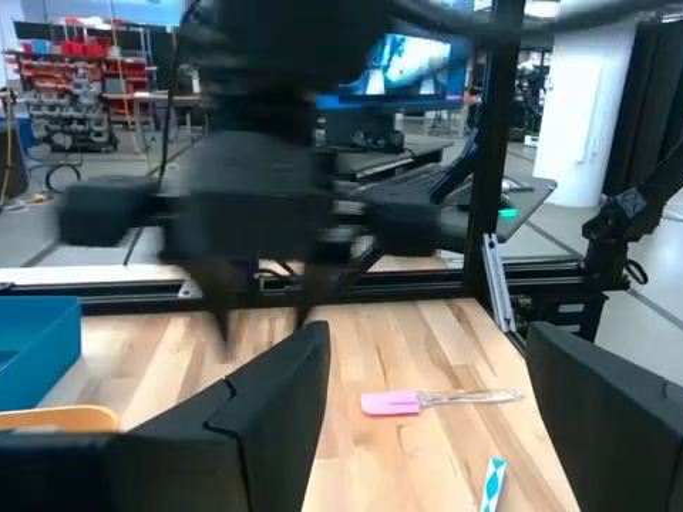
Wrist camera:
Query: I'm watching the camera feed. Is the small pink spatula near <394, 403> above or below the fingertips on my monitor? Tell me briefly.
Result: The small pink spatula near <394, 403> appears below the fingertips in the camera image.
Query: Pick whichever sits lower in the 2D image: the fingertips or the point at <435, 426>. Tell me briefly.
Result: In the 2D image, the point at <435, 426> appears lower than the fingertips.
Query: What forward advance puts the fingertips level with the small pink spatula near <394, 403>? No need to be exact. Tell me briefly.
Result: Estimated 31 cm.
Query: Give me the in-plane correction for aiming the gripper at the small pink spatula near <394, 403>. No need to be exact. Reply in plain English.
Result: 0 cm to the left and 25 cm down, then it's aligned.
